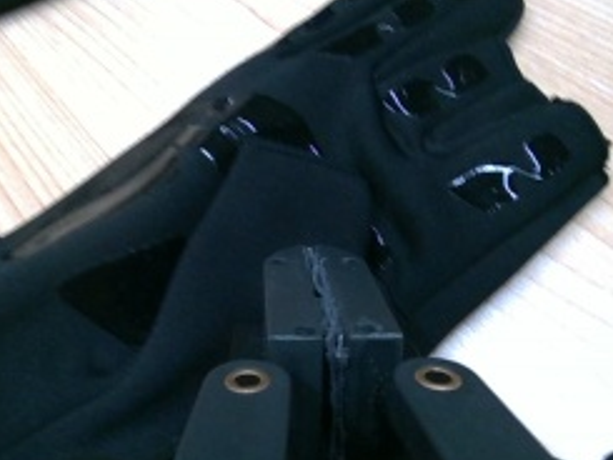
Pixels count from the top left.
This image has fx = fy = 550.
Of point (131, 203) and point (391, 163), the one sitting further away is point (391, 163).
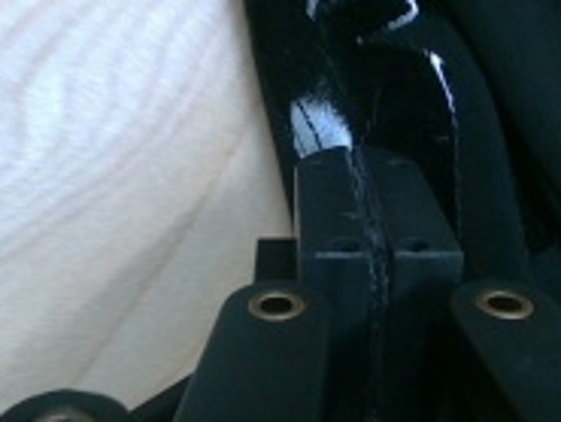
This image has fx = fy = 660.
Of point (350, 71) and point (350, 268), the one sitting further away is point (350, 71).
